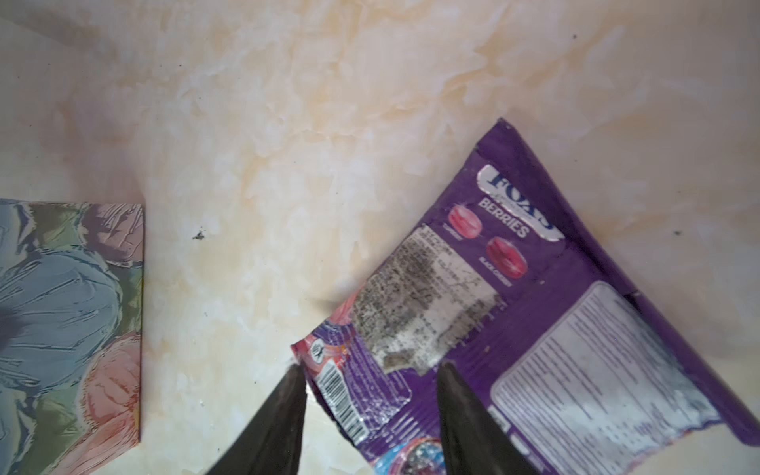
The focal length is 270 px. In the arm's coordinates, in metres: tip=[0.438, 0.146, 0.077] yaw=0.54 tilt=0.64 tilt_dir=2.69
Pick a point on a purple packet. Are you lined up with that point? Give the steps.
Purple packet: pixel (500, 291)
Spot straight below the gripper: (391, 346)
Error right in the image ≈ 0.046 m
Error up in the image ≈ 0.025 m
Image right, in the arm's axes = (cos(yaw), sin(yaw)) = (cos(0.54), sin(0.54)) = (0.858, 0.514)
Image up, in the arm's axes = (-sin(yaw), cos(yaw)) = (-0.514, 0.858)
Move = error right × image right + error up × image up = 0.046 × (0.858, 0.514) + 0.025 × (-0.514, 0.858) = (0.027, 0.045) m
New position = tip + move = (0.438, 0.146) + (0.027, 0.045) = (0.465, 0.191) m
Length of the move = √(0.027² + 0.045²) = 0.052 m
Lined up (within 0.02 m)? 0.052 ≥ 0.02, so no
